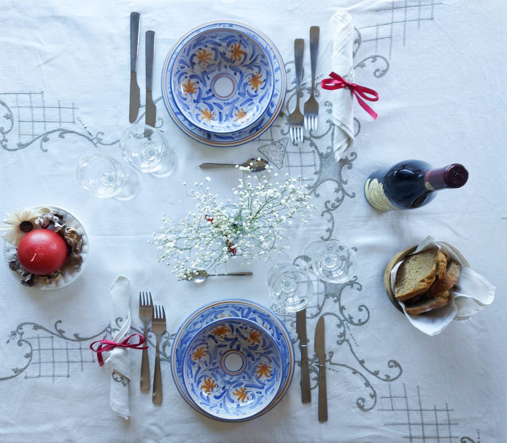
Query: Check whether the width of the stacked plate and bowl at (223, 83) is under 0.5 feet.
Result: no
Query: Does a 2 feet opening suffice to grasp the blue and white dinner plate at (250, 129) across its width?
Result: yes
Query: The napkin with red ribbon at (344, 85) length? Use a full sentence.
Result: Along its longest axis, the napkin with red ribbon at (344, 85) measures 1 foot.
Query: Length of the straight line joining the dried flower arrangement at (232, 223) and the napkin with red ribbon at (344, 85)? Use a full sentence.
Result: A straight line from the dried flower arrangement at (232, 223) to the napkin with red ribbon at (344, 85) would be 1 foot long.
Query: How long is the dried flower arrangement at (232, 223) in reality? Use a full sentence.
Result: In real life, the dried flower arrangement at (232, 223) is about 1 foot long.
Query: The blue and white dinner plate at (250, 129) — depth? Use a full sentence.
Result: From the lens, the blue and white dinner plate at (250, 129) is about 4 feet away.
